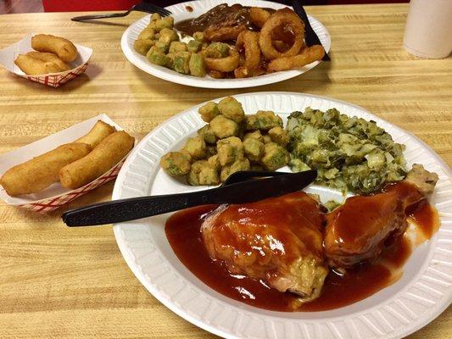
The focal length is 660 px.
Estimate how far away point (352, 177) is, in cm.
49.3
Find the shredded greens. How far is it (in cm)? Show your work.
Location: (344, 151)
Endpoints: (287, 128), (405, 173)
Apparent size = √((405 − 287)² + (173 − 128)²) = 126 px
Real size ≈ 9.7 cm
Distance from the camera = focal length × real size / apparent size = 660 × 9.7 / 126 = 50.8 cm
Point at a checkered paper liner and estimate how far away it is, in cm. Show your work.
Location: (74, 193)
Endpoints: (21, 207), (125, 160)
Apparent size = √((125 − 21)² + (207 − 160)²) = 114 px
Real size ≈ 8.2 cm
Distance from the camera = focal length × real size / apparent size = 660 × 8.2 / 114 = 47.5 cm
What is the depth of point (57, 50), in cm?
63.3
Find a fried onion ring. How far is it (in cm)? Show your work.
Location: (297, 59)
Endpoints: (267, 69), (324, 50)
Apparent size = √((324 − 267)² + (69 − 50)²) = 60 px
Real size ≈ 5.6 cm
Distance from the camera = focal length × real size / apparent size = 660 × 5.6 / 60 = 61.6 cm
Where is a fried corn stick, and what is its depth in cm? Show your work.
Location: (97, 160)
Endpoints: (61, 184), (131, 136)
Apparent size = √((131 − 61)² + (184 − 136)²) = 85 px
Real size ≈ 6.3 cm
Distance from the camera = focal length × real size / apparent size = 660 × 6.3 / 85 = 48.9 cm
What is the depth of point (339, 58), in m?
0.693
